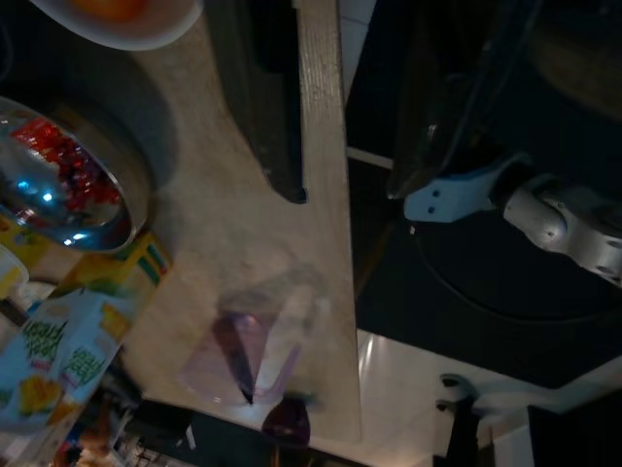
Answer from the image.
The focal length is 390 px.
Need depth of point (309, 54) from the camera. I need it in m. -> 0.256 m.
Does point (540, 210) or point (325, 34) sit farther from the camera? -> Point (540, 210).
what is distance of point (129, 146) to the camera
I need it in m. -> 0.332 m.
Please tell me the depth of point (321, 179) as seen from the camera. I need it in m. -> 0.331 m.
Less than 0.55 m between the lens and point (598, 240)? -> Yes.
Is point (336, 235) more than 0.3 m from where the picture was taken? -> Yes.
